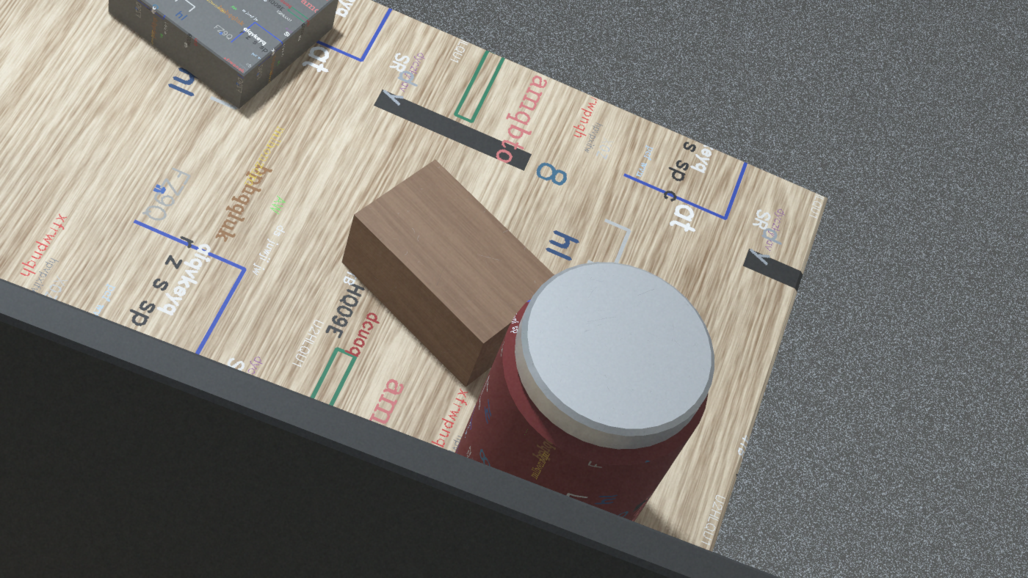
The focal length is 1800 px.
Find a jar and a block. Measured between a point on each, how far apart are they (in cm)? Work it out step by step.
Jar: at (595, 387), depth ≈ 67.5 cm
Block: at (443, 268), depth ≈ 81.4 cm
Difference across the image ≈ 7.8 cm
Depth difference = 81.4 - 67.5 = 13.9 cm
Straight-line distance = sqrt(difference across the image^2 + depth difference^2) = sqrt(7.8^2 + 13.9^2) = 15.9 cm
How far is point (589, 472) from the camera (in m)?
0.688
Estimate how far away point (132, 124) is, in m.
0.868
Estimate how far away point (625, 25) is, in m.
2.146
